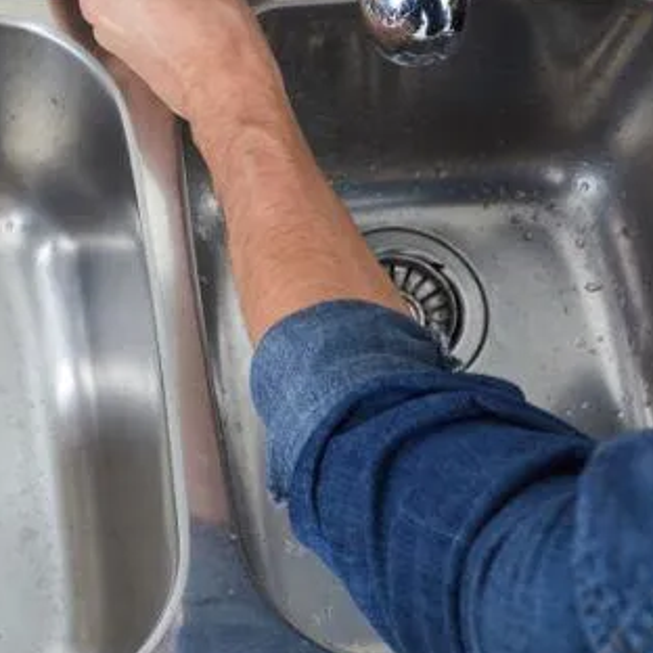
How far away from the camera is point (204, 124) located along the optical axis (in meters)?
0.74

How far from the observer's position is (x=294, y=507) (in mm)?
597

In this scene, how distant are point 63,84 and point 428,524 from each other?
0.41m

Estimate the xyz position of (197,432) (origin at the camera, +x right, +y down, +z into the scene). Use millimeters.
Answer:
(-67, 55, 721)

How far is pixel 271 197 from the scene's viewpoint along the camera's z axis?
707 millimetres

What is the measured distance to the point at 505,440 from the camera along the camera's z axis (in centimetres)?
54

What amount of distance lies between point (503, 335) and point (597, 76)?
7.2 inches

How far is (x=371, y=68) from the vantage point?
2.86 ft

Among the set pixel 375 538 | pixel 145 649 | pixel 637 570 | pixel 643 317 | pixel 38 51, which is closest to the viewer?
pixel 637 570

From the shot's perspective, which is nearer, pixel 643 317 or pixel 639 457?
pixel 639 457

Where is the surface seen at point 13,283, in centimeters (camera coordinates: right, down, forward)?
(-20, -3, 89)

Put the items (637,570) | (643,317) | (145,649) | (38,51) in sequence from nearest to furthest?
1. (637,570)
2. (145,649)
3. (38,51)
4. (643,317)

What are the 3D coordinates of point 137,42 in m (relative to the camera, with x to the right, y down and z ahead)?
(-0.10, -0.16, 0.75)

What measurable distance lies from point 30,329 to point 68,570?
155 mm

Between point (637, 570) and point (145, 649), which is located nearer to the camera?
point (637, 570)

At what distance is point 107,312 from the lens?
2.86 ft

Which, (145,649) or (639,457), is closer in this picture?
(639,457)

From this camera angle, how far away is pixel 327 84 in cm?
88

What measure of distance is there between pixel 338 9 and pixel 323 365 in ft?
1.00

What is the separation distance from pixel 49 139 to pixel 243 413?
21 centimetres

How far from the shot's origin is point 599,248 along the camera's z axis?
97 centimetres

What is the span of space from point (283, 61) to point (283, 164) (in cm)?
15

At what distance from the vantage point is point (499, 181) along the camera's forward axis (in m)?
0.98
